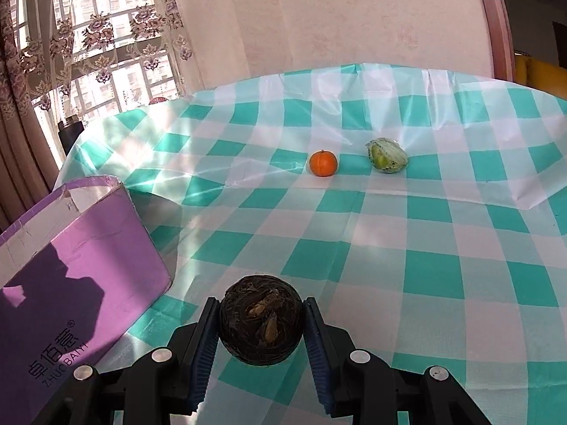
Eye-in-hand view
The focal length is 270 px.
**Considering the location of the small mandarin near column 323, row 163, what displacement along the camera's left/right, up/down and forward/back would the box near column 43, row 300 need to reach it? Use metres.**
right: 0.262 m, up: 0.162 m, forward: 0.237 m

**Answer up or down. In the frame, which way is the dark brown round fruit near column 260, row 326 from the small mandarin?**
down

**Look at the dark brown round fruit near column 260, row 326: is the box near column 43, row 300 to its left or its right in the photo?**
left

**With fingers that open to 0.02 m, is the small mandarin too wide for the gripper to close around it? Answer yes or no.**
yes

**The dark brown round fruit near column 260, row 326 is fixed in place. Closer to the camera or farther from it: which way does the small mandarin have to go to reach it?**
closer

